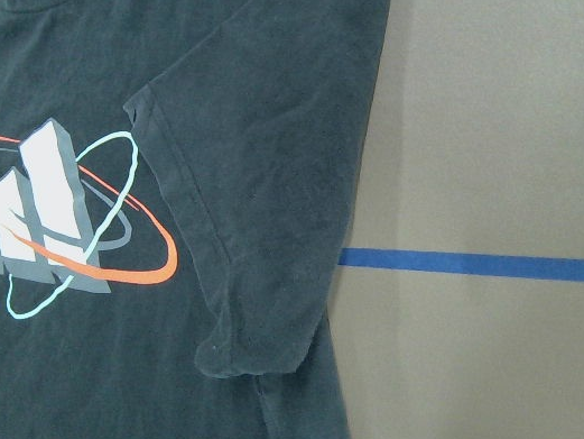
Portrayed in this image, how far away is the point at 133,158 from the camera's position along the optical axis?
13.11 inches

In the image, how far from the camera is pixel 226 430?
11.89 inches

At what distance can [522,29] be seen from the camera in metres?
0.235

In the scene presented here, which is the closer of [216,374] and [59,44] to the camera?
[216,374]

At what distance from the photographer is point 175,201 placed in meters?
0.315

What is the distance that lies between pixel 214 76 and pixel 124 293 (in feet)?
0.487

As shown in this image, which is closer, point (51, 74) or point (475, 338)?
point (475, 338)

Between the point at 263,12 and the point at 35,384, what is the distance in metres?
0.296

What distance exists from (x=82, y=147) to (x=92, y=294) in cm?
9.9

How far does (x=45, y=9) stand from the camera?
1.182 ft

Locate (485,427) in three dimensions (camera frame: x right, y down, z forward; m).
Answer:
(0.091, 0.097, 0.243)

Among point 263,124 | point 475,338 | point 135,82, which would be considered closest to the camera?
point 475,338

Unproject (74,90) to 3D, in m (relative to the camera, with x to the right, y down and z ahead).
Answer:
(-0.148, -0.088, 0.354)

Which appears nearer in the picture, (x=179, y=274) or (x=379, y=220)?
(x=379, y=220)

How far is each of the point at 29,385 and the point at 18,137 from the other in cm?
17.7

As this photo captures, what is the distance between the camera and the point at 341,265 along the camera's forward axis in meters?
0.275

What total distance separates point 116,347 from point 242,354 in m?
0.121

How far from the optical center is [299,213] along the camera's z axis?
0.268 m

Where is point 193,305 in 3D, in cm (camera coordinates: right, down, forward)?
(-5.9, 5.2, 31.3)

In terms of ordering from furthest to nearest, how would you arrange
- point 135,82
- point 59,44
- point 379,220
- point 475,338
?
point 59,44 > point 135,82 > point 379,220 > point 475,338

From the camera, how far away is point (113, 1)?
337 mm

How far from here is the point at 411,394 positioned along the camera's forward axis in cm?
25.8

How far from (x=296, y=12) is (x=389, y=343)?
0.182 metres
